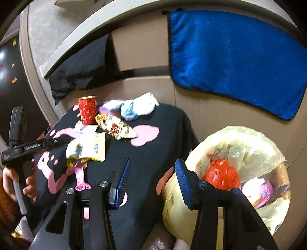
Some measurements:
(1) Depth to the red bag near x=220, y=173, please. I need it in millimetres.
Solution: Approximately 173 mm.
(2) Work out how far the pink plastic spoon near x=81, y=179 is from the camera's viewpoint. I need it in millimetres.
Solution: Approximately 191 mm.
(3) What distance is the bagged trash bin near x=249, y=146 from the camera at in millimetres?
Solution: Approximately 181 mm.
